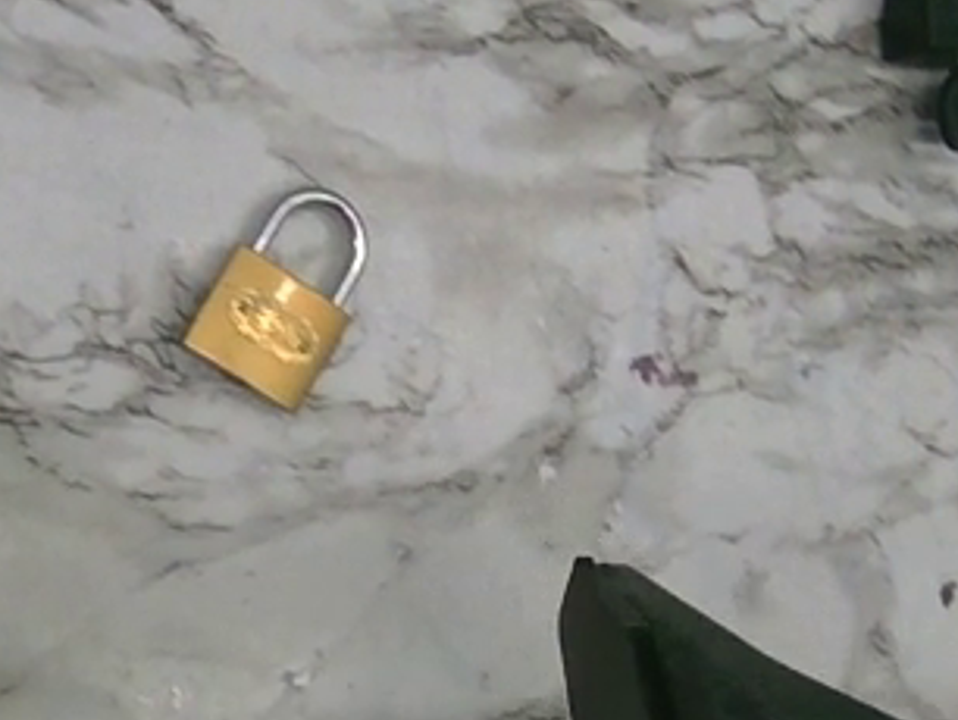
If you faced the camera, which of your ears, right or left, would be farther from the brass padlock?
Answer: Left
Is the brass padlock closer to the image's right edge than to its left edge?
Answer: No
